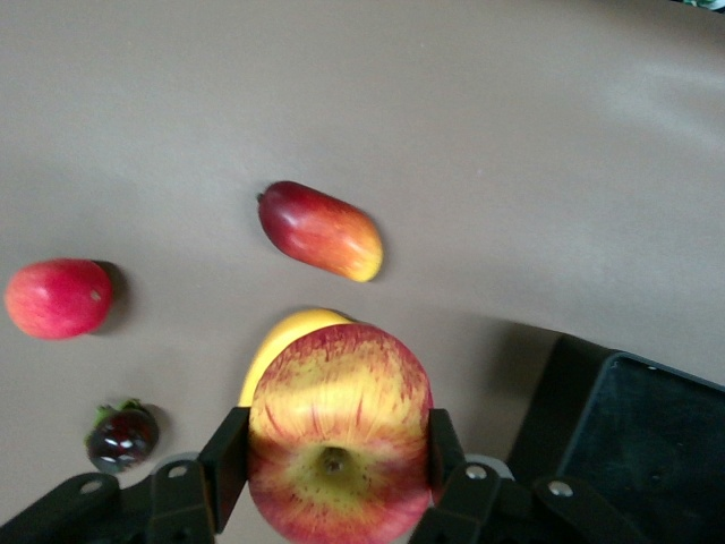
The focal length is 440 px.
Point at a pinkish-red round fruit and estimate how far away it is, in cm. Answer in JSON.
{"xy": [57, 297], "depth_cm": 36.9}
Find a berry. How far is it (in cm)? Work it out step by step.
Location: (122, 435)
Edges: (114, 407), (130, 467)
Span in pixels = √((130 − 114)² + (467 − 407)²) = 62 px
Real span ≈ 5.9 cm
Depth = focal length × real span / span in pixels = 440 × 5.9 / 62 = 41.9 cm
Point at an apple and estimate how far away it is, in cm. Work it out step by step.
Location: (338, 431)
Edges: (249, 433), (427, 433)
Span in pixels = 427 − 249 = 178 px
Real span ≈ 5.6 cm
Depth = focal length × real span / span in pixels = 440 × 5.6 / 178 = 13.8 cm
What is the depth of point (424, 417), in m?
0.14
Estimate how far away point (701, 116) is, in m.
0.41
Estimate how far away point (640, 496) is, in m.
0.45
